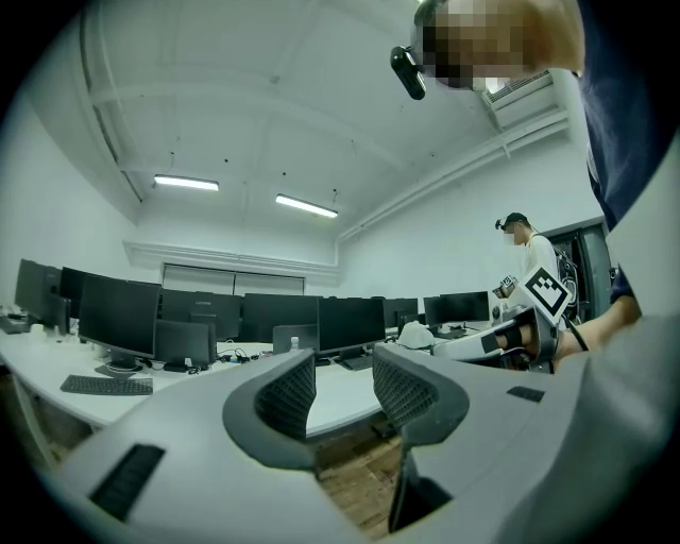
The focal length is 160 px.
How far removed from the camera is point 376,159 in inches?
95.10

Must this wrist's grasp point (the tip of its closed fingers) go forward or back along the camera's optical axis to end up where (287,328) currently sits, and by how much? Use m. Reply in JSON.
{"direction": "forward", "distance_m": 0.828}

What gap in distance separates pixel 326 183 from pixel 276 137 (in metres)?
1.285

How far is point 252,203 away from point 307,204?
157.9cm

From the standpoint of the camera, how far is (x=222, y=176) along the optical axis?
2.401 m

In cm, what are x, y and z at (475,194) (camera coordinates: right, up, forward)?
(198.2, 109.7, 183.3)

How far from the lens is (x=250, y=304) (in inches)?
43.76

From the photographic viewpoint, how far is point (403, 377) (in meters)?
0.069

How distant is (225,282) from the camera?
3427mm

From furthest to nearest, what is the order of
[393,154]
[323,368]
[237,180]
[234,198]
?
[234,198] > [237,180] > [393,154] > [323,368]

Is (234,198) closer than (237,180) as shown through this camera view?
No

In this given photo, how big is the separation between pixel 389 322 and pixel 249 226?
359.1cm

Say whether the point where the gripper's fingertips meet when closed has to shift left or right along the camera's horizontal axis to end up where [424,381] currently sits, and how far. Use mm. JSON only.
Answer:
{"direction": "right", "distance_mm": 27}

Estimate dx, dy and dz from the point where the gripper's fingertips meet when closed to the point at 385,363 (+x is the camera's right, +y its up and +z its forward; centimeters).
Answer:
(1.9, -0.4, -2.2)

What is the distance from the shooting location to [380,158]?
94.22 inches

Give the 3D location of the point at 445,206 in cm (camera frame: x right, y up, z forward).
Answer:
(169.8, 101.6, 224.2)

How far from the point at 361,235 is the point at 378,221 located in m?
0.586

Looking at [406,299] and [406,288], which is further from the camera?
[406,288]

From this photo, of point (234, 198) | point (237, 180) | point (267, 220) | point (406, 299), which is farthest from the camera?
point (267, 220)

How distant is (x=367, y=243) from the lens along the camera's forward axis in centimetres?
368.8

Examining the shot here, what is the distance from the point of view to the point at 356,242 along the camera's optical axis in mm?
4011

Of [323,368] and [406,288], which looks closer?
[323,368]

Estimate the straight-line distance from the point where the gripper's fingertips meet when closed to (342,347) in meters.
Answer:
0.913

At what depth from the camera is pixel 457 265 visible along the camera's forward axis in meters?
2.031

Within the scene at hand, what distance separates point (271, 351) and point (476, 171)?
343.9 cm

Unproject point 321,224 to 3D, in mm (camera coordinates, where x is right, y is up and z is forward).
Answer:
(-542, 1225, 4306)

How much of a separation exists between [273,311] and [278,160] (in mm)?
2614
